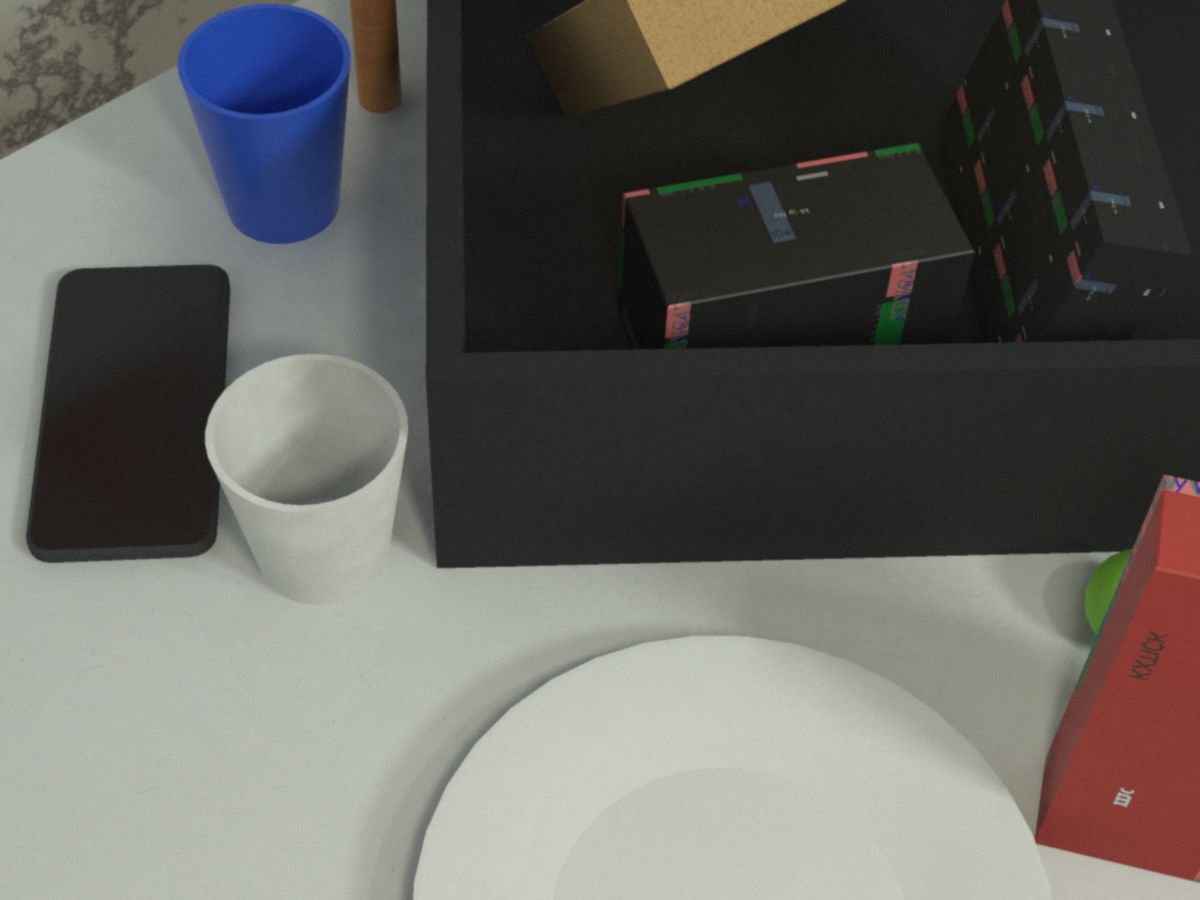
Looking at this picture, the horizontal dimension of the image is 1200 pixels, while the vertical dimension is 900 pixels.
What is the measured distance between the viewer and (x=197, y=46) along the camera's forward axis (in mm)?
886

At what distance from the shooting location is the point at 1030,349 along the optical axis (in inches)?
29.29

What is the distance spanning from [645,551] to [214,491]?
180 millimetres

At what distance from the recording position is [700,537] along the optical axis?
813 mm

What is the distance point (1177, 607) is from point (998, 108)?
35.2cm

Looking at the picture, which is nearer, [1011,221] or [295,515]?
[295,515]

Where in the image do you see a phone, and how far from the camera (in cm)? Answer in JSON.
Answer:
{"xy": [130, 415], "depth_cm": 85.4}

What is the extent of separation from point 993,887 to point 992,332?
0.872 feet

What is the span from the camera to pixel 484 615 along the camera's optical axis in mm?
808

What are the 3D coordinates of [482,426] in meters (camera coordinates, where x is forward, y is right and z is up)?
(0.749, -0.044, 0.009)

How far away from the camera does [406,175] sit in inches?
37.74

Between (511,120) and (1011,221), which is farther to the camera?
(511,120)

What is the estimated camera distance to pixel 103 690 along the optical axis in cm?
78.1

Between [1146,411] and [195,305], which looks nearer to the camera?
[1146,411]

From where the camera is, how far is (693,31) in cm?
75.8

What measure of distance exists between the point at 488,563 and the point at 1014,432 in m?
0.216

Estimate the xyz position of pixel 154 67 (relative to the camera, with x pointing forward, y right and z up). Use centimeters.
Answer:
(125.5, -27.7, 23.8)

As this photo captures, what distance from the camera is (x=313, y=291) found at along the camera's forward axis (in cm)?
91.1
